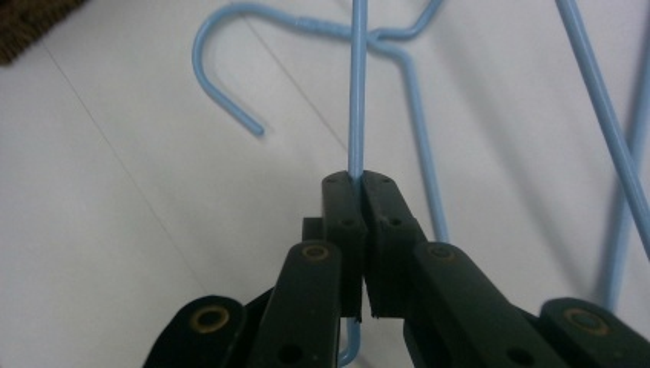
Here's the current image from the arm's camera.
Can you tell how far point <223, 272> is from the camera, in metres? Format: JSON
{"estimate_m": 0.155}
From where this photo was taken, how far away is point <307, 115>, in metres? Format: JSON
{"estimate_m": 0.155}
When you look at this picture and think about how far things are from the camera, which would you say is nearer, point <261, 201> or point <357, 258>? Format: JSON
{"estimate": "point <357, 258>"}
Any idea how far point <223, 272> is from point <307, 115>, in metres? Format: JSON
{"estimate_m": 0.083}
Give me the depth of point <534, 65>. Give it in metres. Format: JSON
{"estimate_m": 0.144}
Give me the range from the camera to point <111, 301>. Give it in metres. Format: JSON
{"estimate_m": 0.160}
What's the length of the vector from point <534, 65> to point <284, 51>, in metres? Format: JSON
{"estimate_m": 0.112}
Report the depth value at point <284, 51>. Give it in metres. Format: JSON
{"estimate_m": 0.158}
